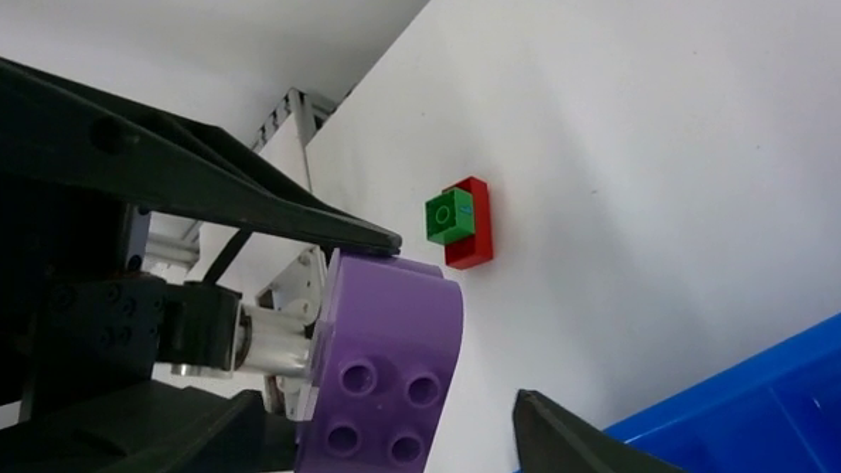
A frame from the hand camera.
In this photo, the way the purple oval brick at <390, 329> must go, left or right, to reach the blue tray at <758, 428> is right.
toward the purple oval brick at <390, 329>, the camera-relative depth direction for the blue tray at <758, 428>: closer
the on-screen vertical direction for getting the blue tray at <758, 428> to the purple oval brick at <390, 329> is up
